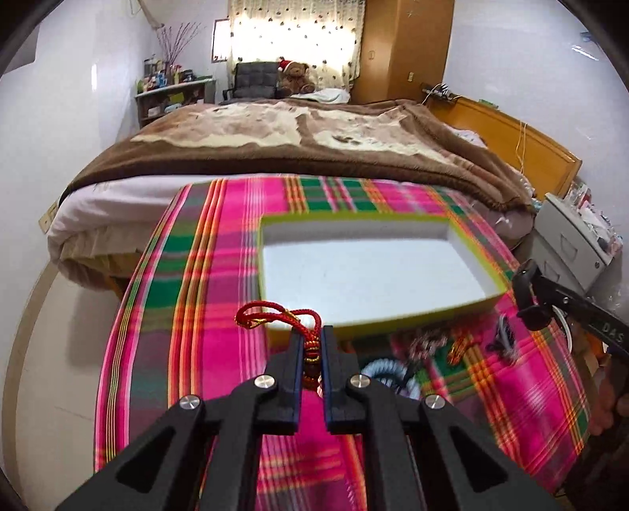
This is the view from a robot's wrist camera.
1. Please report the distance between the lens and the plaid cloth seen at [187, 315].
7.9 in
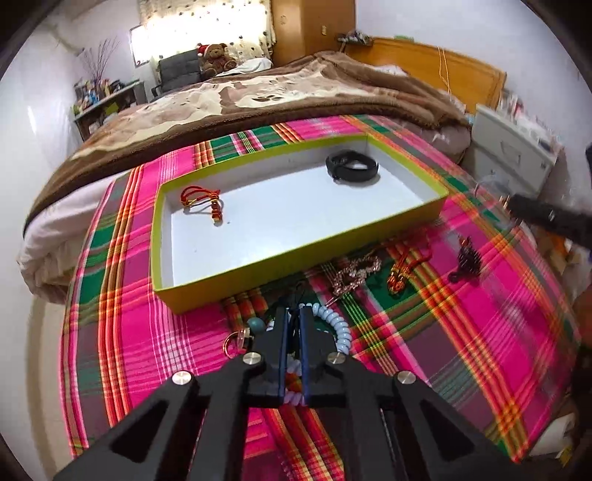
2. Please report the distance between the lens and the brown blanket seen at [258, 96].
31.6 in
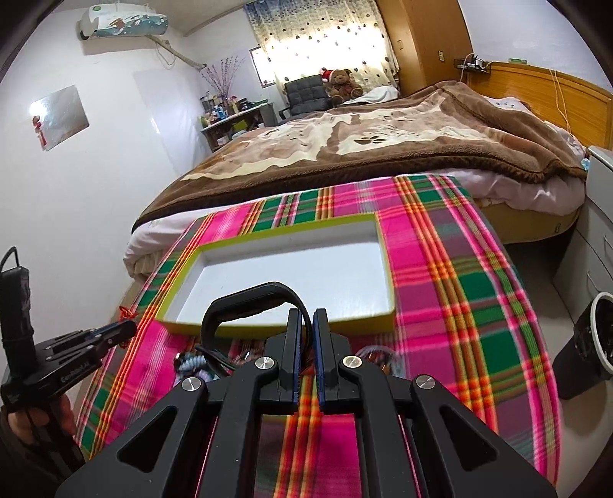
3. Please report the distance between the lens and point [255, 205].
18.7 in
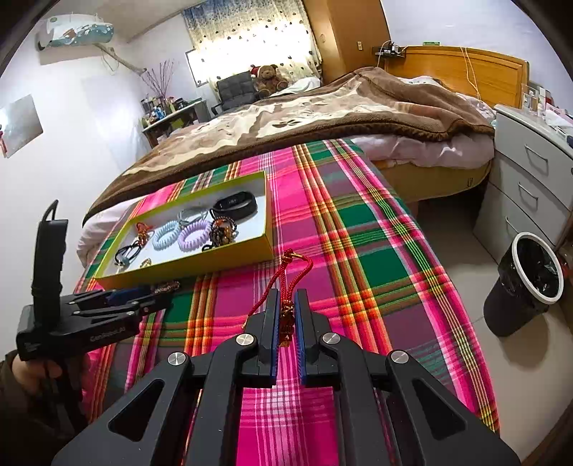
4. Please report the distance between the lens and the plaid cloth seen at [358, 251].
8.1 in
